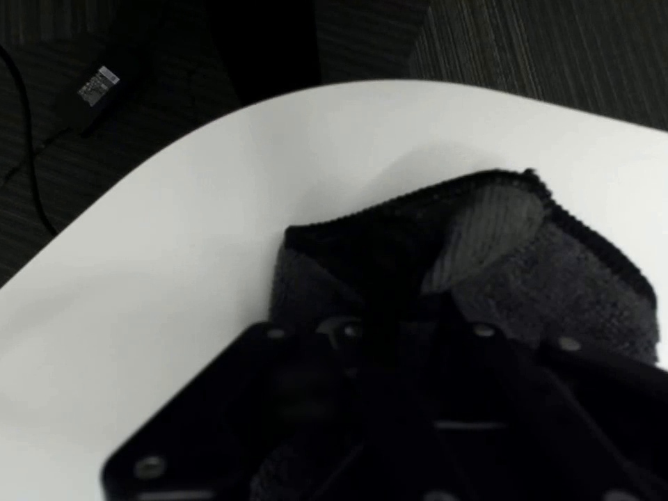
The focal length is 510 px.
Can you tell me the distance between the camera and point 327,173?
0.192 m

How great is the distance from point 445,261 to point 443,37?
3.334ft

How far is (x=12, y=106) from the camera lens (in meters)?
1.109

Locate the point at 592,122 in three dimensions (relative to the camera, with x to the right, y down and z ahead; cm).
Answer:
(9.5, -4.7, 19.3)

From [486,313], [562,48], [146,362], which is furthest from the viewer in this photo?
[562,48]

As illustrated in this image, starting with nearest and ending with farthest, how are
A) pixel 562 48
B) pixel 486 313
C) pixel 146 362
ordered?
pixel 486 313, pixel 146 362, pixel 562 48

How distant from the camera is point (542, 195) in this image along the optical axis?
6.35 inches

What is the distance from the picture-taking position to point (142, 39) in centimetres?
112.7

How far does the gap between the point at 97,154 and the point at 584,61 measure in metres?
1.015

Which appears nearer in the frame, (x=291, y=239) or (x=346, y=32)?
(x=291, y=239)

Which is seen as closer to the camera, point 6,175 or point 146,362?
point 146,362

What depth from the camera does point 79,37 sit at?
113.0 centimetres

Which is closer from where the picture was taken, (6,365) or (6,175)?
(6,365)

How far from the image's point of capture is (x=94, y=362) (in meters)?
0.179

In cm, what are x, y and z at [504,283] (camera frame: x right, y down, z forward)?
(5.1, 1.0, 15.6)

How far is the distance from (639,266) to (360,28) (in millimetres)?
998

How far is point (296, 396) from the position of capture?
11.1 cm

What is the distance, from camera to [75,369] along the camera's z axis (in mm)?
179

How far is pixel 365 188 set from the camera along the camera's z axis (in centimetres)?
19.0

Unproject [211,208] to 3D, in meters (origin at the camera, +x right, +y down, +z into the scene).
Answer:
(-0.046, -0.016, 0.190)

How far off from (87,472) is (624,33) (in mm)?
1203

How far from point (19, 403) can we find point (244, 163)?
11.9 centimetres

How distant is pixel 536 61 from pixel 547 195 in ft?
3.285
